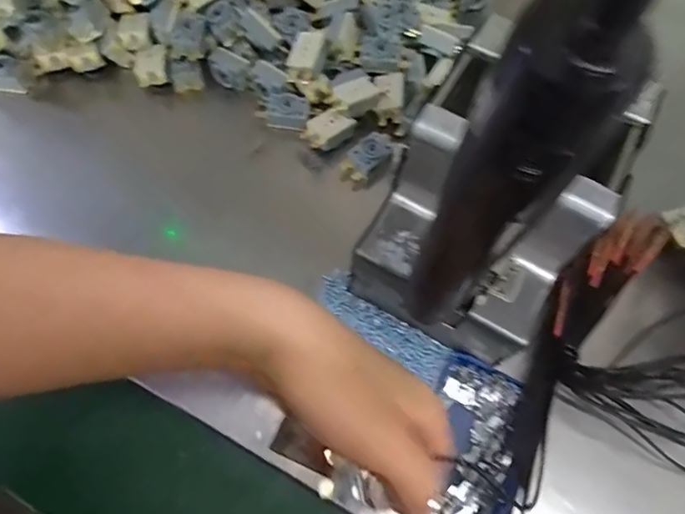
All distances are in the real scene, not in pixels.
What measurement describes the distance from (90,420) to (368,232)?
0.338 metres

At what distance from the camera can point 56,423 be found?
0.431 metres

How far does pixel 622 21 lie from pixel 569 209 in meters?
0.171

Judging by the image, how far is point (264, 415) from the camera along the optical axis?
0.343m

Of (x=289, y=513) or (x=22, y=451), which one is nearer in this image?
(x=22, y=451)

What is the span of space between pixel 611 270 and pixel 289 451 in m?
0.279

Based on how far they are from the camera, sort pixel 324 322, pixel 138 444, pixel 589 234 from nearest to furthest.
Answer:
pixel 324 322
pixel 589 234
pixel 138 444

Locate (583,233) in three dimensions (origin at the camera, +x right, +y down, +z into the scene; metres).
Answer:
(0.140, -0.014, 0.262)

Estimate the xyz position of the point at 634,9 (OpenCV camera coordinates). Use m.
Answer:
(0.059, -0.050, 0.092)

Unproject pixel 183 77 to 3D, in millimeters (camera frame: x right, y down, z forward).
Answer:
(-154, -175, 457)

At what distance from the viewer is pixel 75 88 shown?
478 mm

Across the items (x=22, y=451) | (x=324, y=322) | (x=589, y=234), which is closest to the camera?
(x=324, y=322)

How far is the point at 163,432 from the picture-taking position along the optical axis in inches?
19.15

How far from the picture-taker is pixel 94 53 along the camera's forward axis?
0.455m

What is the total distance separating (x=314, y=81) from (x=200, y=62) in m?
0.112

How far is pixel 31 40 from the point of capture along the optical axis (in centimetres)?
44.6

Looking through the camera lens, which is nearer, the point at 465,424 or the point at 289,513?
the point at 465,424

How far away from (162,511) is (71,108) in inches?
16.87

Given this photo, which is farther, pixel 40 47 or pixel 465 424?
pixel 40 47

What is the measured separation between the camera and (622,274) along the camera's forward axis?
358 millimetres

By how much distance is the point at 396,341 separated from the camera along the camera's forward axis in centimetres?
35.2

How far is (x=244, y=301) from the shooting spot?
220 millimetres

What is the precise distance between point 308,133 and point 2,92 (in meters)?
0.298
